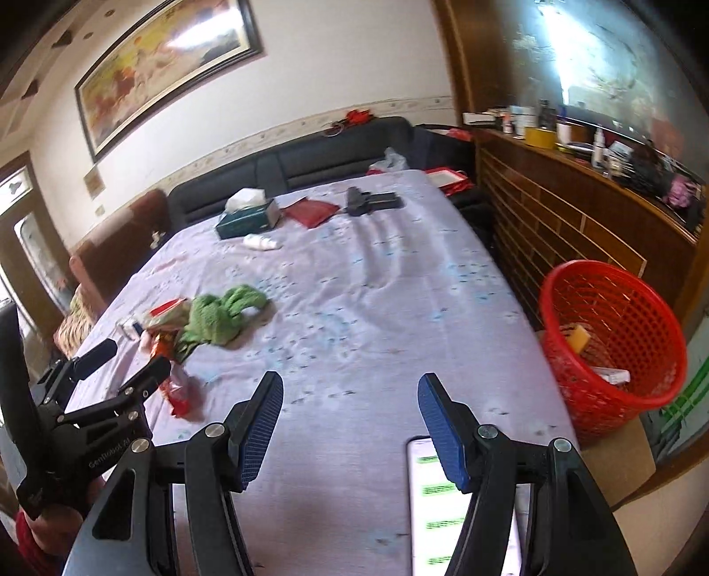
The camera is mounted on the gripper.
How far do you reckon the spot at pixel (194,155) is from the orange box seen at (575,338)?
2.327m
Compare the depth of the orange box seen at (575,338) and the spot at pixel (366,486); which is closer to the camera?
the spot at pixel (366,486)
How far would I have to move to get from the spot at pixel (387,103) to the spot at pixel (185,185) in a straight line?
1.540m
What is the distance between the camera and the spot at pixel (184,347)?
0.334m
Can you tell how far the spot at pixel (387,103) is from the camera?
1.385m
So how far away from us is the spot at pixel (185,185) in this picture?
1.619m
Relative to the camera, is the spot at pixel (260,160) farther off than the spot at pixel (251,281)? Reply YES or NO.
YES
How far is the spot at pixel (194,155) from where the picture was taken?
1.596m
